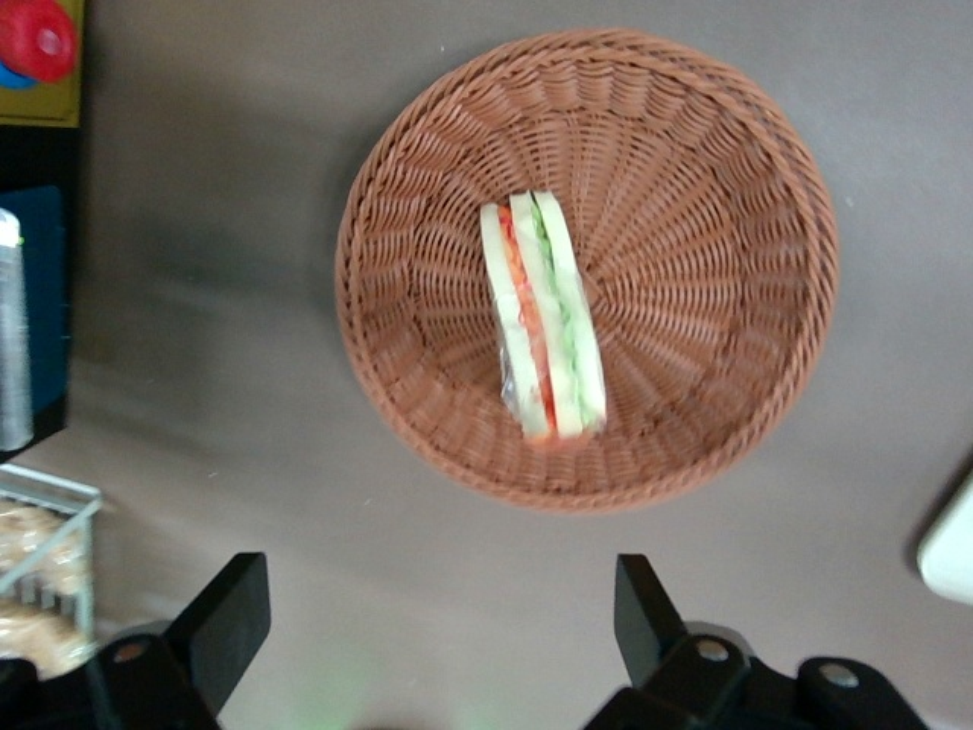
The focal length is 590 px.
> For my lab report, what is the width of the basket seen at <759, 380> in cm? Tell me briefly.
The basket seen at <759, 380>: about 29.4 centimetres.
